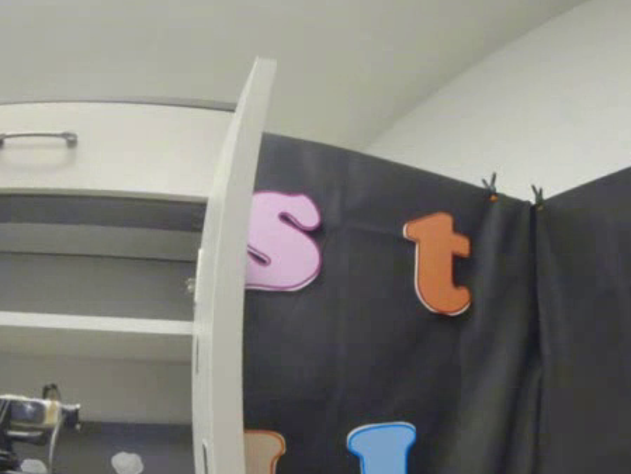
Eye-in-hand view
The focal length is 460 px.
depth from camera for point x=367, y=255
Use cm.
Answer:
It's about 94.4 centimetres away.
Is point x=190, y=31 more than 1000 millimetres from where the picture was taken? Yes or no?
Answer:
Yes.
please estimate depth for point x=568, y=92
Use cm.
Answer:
Close to 120.6 centimetres.
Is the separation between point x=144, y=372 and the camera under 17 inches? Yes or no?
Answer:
No.
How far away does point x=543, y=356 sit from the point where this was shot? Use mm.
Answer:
It's 921 millimetres away.
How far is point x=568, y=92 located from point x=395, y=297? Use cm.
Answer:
~95.2 centimetres
